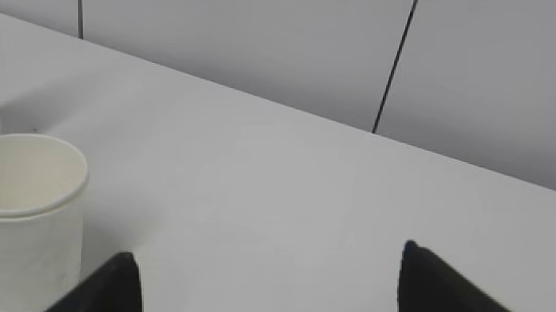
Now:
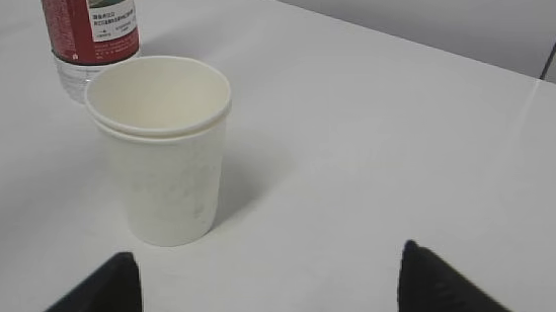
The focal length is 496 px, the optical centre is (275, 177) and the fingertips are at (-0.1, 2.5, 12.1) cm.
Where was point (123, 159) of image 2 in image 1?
out of view
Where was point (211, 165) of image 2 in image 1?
[71, 236]
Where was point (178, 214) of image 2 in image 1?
[41, 283]
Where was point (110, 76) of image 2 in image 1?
out of view
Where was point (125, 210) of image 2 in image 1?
out of view
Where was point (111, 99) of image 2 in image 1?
out of view
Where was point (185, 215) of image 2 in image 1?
[48, 283]
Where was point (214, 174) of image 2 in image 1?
[75, 243]
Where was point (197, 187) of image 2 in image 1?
[59, 257]
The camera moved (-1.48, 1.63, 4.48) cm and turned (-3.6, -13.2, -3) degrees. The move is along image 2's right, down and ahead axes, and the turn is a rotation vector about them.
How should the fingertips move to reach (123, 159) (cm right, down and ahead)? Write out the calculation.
Same point in image 1: out of view, so can't triangulate
Depth ~ 24.5 cm
Right of the camera = (x - centre x) * depth / focal length = (123 - 275) * 24.5 / 496 = -7.5 cm
Down from the camera = (y - centre y) * depth / focal length = (159 - 177) * 24.5 / 496 = -0.9 cm
From the fingertips = (right, down, depth) - fingertips = (-7.5, -0.9, 24.5) - (-0.1, 2.5, 12.1) = (-7.4, -3.4, 12.4) cm
Between the fingers? no
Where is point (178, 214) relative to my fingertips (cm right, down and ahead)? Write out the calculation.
Same point in image 1: (41, 283)
Lens distortion: small, but there's too little parallax to triangulate reliably
Depth ~ 27.1 cm
Right of the camera = (x - centre x) * depth / focal length = (178 - 275) * 27.1 / 496 = -5.3 cm
Down from the camera = (y - centre y) * depth / focal length = (214 - 177) * 27.1 / 496 = 2.0 cm
From the fingertips = (right, down, depth) - fingertips = (-5.3, 2.0, 27.1) - (-0.1, 2.5, 12.1) = (-5.2, -0.5, 15.0) cm
Between the fingers? no
